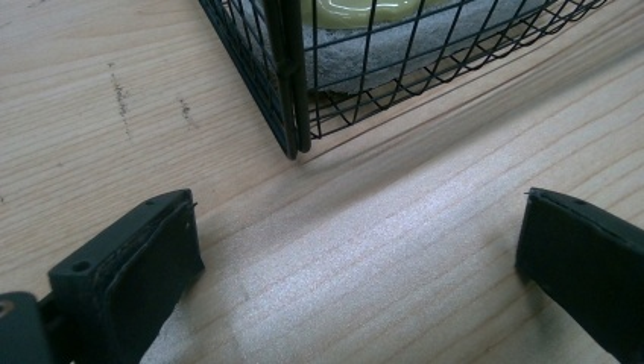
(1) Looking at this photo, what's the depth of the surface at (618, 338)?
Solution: Its depth is about 6.3cm.
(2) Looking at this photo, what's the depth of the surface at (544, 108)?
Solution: Its depth is about 12.2cm.
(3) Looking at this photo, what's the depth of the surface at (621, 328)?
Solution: Its depth is about 6.3cm.
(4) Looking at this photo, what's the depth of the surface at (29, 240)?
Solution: Its depth is about 10.1cm.
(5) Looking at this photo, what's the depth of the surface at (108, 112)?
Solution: Its depth is about 12.3cm.
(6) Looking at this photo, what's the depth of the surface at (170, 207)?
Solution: Its depth is about 7.5cm.
